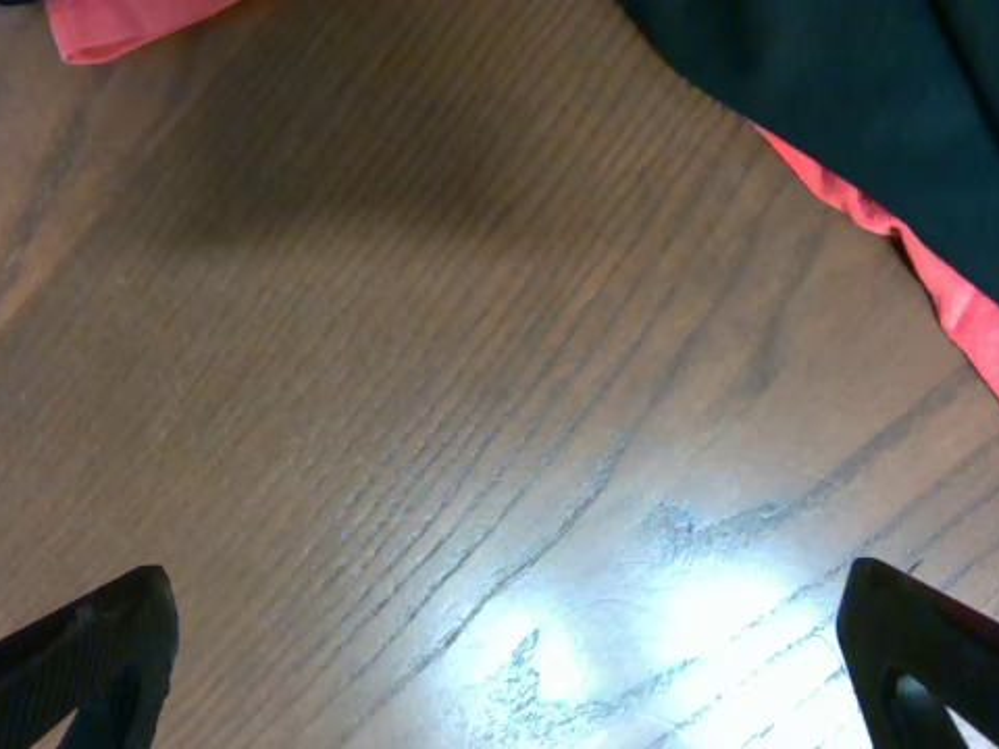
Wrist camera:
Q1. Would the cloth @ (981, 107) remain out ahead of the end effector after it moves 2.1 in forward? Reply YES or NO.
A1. YES

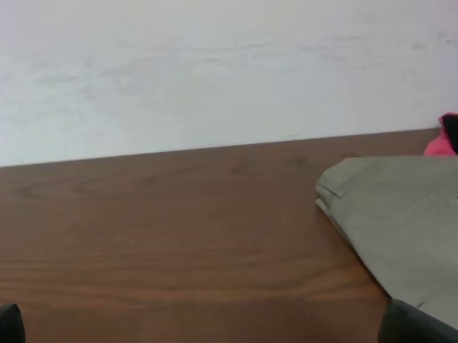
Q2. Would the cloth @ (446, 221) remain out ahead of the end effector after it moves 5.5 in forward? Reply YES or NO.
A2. YES

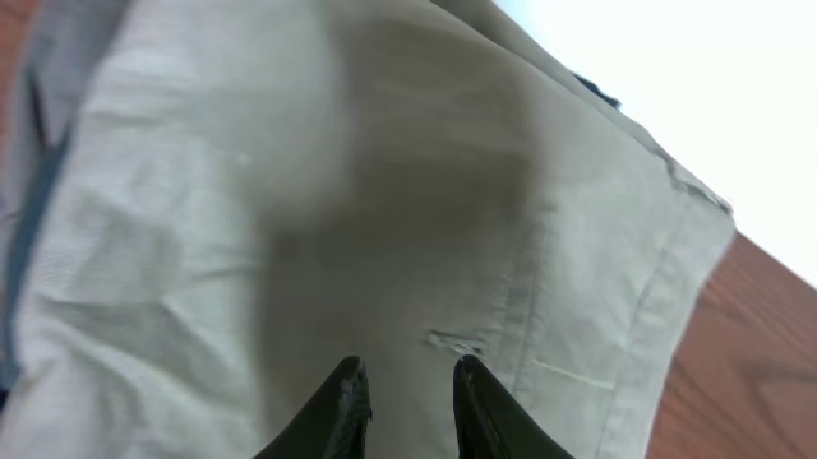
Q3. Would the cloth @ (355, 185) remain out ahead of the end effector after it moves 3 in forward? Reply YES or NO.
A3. YES

